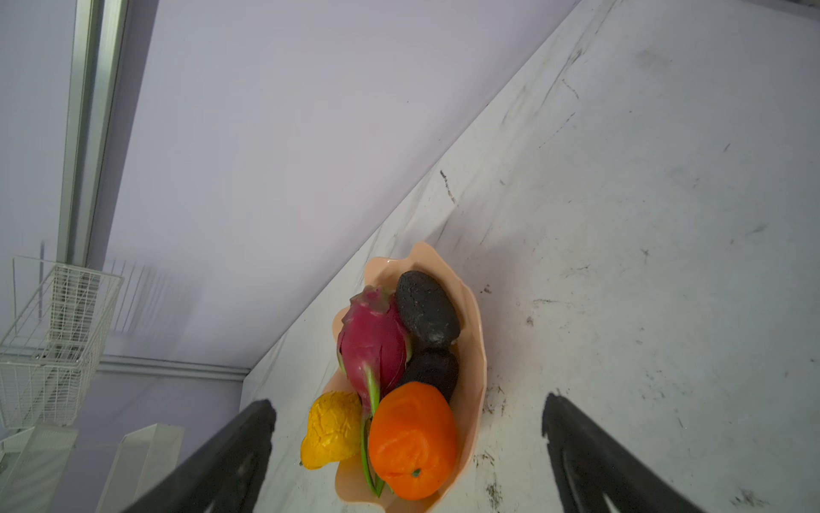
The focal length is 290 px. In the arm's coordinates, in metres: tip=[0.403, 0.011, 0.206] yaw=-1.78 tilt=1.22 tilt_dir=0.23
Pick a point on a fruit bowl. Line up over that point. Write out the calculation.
Fruit bowl: pixel (382, 269)
Going straight down, the gripper lands at: (613, 430)
Error right in the picture ≈ -0.191 m
Error up in the picture ≈ 0.171 m
Picture right, in the arm's axes = (cos(yaw), sin(yaw)) = (cos(-1.78), sin(-1.78)) = (-0.208, -0.978)
Picture up, in the arm's axes = (-sin(yaw), cos(yaw)) = (0.978, -0.208)
Move = error right × picture right + error up × picture up = -0.191 × (-0.208, -0.978) + 0.171 × (0.978, -0.208) = (0.207, 0.151) m
New position = tip + move = (0.403, 0.011) + (0.207, 0.151) = (0.610, 0.162) m
Distance to move = √(0.207² + 0.151²) = 0.256 m
Lined up already (within 0.02 m)? 0.256 ≥ 0.02, so no
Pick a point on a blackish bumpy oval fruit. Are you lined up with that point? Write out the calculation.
Blackish bumpy oval fruit: pixel (428, 316)
Going straight down, the gripper lands at: (613, 430)
Error right in the picture ≈ -0.109 m
Error up in the picture ≈ 0.091 m
Picture right, in the arm's axes = (cos(yaw), sin(yaw)) = (cos(-1.78), sin(-1.78)) = (-0.208, -0.978)
Picture up, in the arm's axes = (-sin(yaw), cos(yaw)) = (0.978, -0.208)
Move = error right × picture right + error up × picture up = -0.109 × (-0.208, -0.978) + 0.091 × (0.978, -0.208) = (0.112, 0.088) m
New position = tip + move = (0.403, 0.011) + (0.112, 0.088) = (0.515, 0.099) m
Distance to move = √(0.112² + 0.088²) = 0.142 m
Lined up (within 0.02 m)? 0.142 ≥ 0.02, so no
